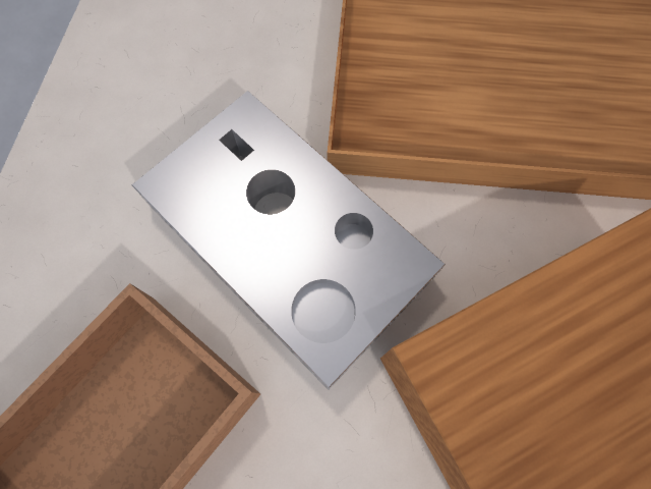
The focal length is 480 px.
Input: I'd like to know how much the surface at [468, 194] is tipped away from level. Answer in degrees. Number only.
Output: 0
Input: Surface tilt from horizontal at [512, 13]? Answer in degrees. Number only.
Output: 0
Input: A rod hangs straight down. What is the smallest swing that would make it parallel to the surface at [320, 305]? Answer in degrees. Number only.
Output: 90
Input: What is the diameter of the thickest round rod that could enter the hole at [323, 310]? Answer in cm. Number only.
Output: 3.3
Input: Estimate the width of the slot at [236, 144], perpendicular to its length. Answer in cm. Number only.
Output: 1.0
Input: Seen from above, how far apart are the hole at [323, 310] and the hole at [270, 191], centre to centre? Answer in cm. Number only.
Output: 7.2
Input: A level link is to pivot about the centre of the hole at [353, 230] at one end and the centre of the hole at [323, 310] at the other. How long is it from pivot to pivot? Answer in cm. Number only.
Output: 4.6
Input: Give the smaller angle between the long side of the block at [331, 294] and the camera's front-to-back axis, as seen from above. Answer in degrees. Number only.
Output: 46
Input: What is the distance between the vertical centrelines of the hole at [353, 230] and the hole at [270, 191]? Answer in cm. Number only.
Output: 5.1
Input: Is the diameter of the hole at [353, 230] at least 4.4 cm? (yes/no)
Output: no
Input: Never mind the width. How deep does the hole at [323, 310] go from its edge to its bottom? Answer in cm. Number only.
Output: 0.8
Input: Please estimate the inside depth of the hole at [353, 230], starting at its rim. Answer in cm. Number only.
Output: 1.7
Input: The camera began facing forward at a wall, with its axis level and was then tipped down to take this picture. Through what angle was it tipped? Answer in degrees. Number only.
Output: 71
